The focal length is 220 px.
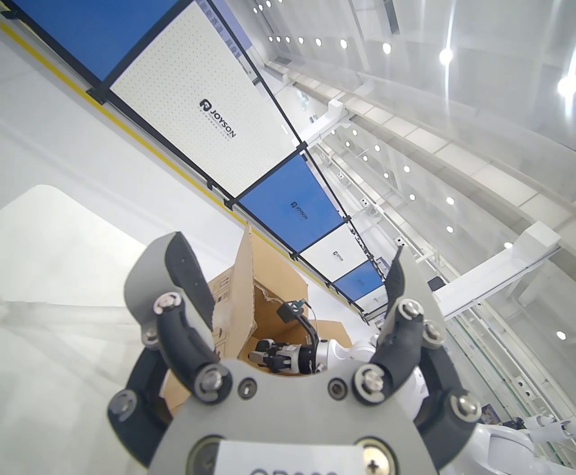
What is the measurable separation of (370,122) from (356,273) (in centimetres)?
537.7

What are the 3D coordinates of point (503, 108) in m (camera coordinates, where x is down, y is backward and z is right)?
(-2.506, -3.749, 4.081)

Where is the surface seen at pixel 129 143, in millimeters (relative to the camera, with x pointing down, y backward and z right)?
(-757, -1661, -1309)

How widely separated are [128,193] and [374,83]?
23.221 feet

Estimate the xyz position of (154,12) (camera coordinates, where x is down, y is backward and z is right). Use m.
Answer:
(-1.589, -1.365, -0.976)

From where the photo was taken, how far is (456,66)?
3.954 metres

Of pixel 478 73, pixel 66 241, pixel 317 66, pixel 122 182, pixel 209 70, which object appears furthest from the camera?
pixel 317 66

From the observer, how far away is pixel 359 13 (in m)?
4.781

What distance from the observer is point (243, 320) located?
10.80 inches

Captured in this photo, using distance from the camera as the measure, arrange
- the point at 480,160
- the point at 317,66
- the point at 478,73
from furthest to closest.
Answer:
the point at 317,66
the point at 480,160
the point at 478,73

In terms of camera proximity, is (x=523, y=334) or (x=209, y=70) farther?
(x=523, y=334)

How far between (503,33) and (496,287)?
5.113m

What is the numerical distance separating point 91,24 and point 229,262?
200.2 cm

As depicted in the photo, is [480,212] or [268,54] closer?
[480,212]

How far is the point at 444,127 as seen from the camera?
5.176m

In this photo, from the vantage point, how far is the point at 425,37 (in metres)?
4.007

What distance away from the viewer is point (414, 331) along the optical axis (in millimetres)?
76

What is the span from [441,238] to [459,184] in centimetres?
163.6

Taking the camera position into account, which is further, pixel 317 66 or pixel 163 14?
pixel 317 66

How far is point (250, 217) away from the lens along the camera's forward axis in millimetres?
2796

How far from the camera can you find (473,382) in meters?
5.324

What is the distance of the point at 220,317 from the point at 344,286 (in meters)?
4.443

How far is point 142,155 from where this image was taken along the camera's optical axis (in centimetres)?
171.0
